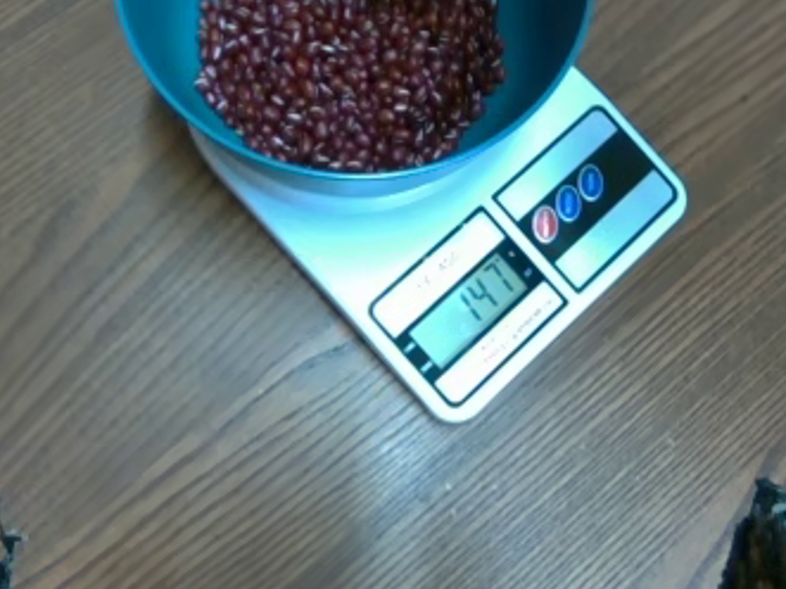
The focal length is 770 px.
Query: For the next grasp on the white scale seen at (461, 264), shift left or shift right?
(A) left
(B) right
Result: (B)
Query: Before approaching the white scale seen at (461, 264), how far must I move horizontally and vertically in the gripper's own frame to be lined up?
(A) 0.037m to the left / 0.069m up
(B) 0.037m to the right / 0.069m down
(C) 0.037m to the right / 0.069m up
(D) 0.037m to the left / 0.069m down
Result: (B)
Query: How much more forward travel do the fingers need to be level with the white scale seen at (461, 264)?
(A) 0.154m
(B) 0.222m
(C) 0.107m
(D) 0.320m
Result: (B)
